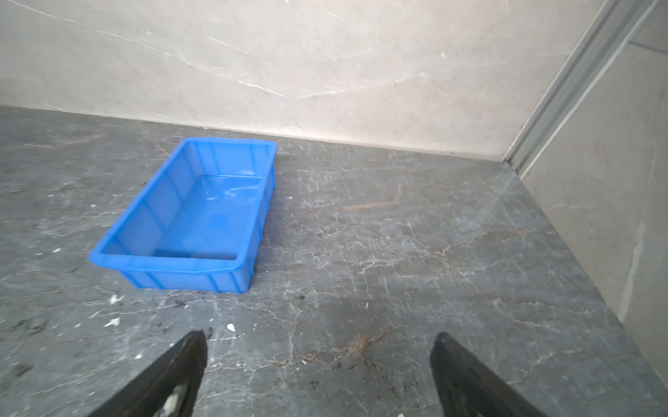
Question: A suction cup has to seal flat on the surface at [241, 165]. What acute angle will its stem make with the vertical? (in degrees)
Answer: 87°

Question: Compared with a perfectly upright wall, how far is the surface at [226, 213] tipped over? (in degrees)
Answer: 88°

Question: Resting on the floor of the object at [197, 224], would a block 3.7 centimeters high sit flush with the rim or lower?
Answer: yes

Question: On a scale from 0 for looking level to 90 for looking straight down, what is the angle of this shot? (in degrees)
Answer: 45°

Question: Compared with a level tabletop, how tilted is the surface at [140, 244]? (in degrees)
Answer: 87°

